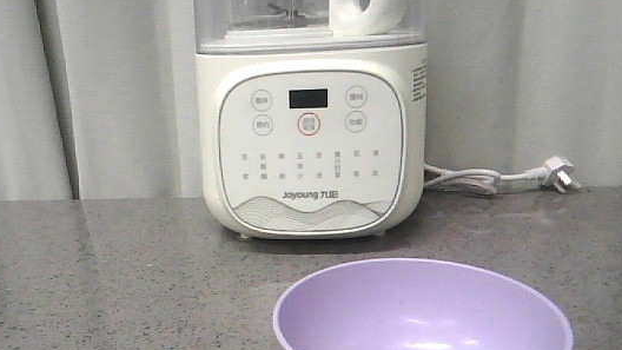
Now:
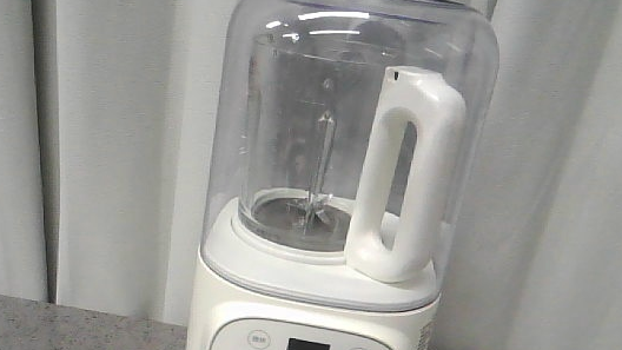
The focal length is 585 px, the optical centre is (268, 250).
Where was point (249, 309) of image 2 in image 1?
[247, 72]
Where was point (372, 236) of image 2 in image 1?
[352, 2]
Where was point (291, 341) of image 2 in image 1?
[291, 93]
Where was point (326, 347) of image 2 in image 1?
[324, 91]
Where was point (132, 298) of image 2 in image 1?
[150, 179]
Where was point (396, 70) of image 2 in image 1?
out of view
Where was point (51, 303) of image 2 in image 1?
[76, 199]
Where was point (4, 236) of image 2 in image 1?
[23, 137]
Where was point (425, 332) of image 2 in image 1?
[418, 78]
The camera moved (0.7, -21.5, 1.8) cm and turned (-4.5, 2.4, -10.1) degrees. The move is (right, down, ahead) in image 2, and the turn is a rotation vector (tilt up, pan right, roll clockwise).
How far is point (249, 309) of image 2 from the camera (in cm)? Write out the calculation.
Same point in image 1: (247, 72)
Lens distortion: small
Without the rotation = (247, 72) rotated by (4.5, -2.4, 10.1) degrees = (258, 17)
Disparity in y = 17 − 309 = -292 px
Pixels from centre = 17 − 250 = -233 px
Depth = (focal length × move down − pixels from centre × move ahead) ÷ disparity = (585 × (-21.5) − (-233) × 1.8) ÷ (-292) = (-12577.5 − (-419.4)) ÷ (-292) = -12158.1 ÷ (-292) = 41.6 cm
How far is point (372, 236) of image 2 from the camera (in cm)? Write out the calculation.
Same point in image 1: (352, 2)
Lens distortion: small
Without the rotation = (352, 2) rotated by (4.5, -2.4, 10.1) degrees = (377, -35)
Disparity in y = -35 − 236 = -271 px
Pixels from centre = -35 − 250 = -285 px
Depth = (focal length × move down − pixels from centre × move ahead) ÷ disparity = (585 × (-21.5) − (-285) × 1.8) ÷ (-271) = (-12577.5 − (-513)) ÷ (-271) = -12064.5 ÷ (-271) = 44.5 cm
